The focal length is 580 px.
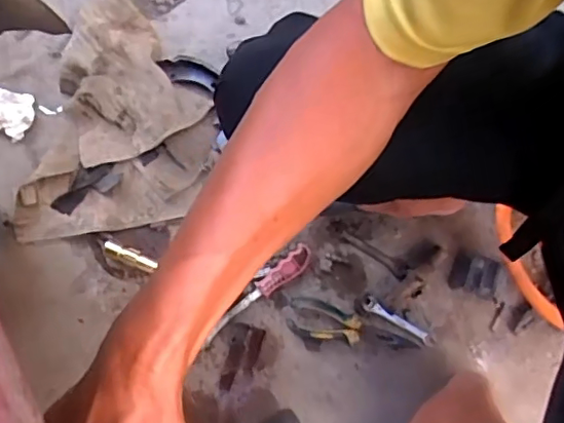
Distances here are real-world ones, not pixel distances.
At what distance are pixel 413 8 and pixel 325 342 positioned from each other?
62.2 centimetres

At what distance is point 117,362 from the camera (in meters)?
0.311

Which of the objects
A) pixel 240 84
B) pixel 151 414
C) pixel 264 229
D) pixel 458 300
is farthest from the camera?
pixel 458 300

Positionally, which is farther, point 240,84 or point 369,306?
point 369,306

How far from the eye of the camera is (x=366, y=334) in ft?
2.839

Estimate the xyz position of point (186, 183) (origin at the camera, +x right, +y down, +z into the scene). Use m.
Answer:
(-0.147, -0.043, 0.905)

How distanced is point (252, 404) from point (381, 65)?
24.83 inches

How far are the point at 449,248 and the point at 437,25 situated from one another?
0.620 m

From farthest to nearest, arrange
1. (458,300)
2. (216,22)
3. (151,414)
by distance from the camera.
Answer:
(216,22) > (458,300) > (151,414)

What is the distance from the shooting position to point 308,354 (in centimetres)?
87.9

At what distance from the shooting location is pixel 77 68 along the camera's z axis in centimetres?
92.2

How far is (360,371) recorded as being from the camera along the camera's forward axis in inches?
34.09

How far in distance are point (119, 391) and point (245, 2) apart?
83.7 centimetres

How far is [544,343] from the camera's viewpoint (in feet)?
2.773

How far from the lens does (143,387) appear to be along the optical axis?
0.995 feet

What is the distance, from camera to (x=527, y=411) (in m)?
0.832

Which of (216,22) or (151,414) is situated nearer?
(151,414)

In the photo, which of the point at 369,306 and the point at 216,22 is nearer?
the point at 369,306

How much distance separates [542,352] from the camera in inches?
33.24

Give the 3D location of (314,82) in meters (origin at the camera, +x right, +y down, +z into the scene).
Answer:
(0.019, -0.075, 0.340)

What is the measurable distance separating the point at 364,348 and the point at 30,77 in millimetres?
693

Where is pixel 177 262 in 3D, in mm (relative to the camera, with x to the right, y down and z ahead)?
(-57, 28, 321)

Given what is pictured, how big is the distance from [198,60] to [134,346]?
724mm
